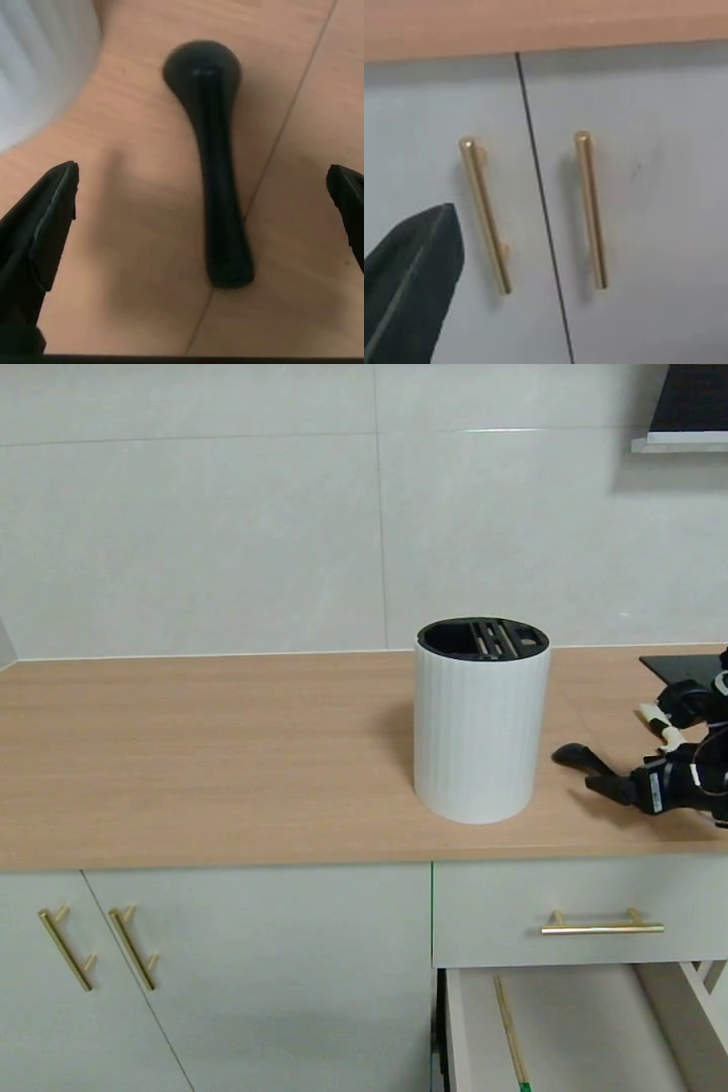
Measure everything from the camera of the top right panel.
Measured from the camera, the cabinet doors at (682, 304) is 58.1 cm away.
In camera coordinates, the spot at pixel (666, 172) has a depth of 49.6 cm.
Going straight from the cabinet doors at (682, 304) to the spot at pixel (417, 135) covers 27.0 cm.
